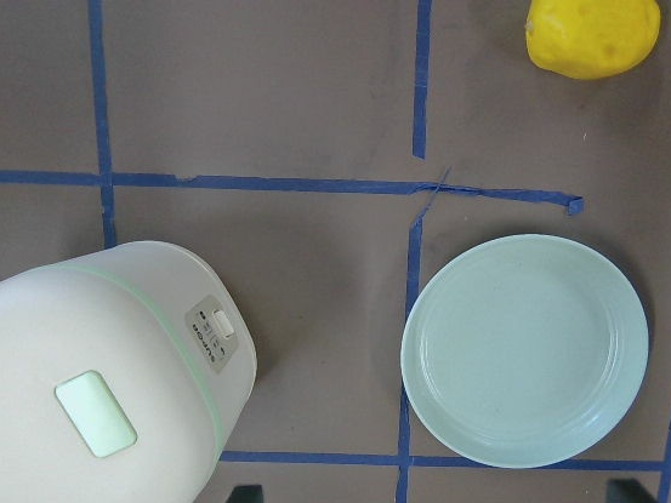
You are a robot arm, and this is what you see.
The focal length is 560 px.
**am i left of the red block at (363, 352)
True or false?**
No red block in view

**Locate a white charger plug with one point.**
Not in the image

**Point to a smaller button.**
(221, 325)

